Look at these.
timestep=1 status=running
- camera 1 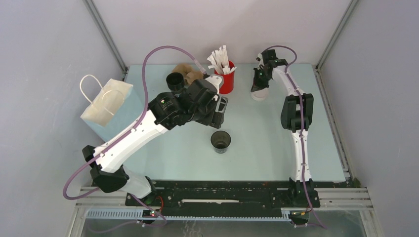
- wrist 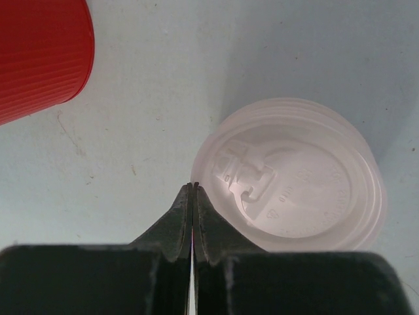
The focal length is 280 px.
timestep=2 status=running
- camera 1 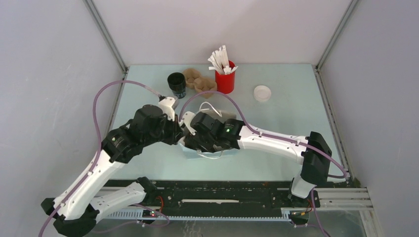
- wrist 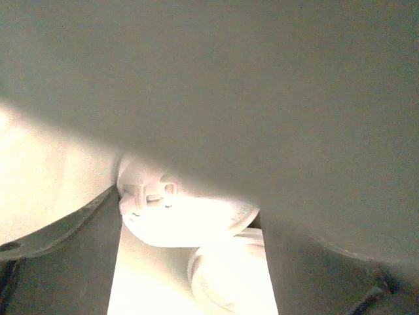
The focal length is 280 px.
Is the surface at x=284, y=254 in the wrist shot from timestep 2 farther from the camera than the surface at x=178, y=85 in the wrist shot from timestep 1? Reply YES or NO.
NO
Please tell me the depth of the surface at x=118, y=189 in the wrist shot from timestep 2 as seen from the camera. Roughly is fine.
13cm
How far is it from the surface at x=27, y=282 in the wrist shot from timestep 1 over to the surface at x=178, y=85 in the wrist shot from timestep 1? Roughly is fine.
16cm
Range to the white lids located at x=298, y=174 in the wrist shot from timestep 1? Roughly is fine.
15cm
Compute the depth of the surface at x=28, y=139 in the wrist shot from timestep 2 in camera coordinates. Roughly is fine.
26cm
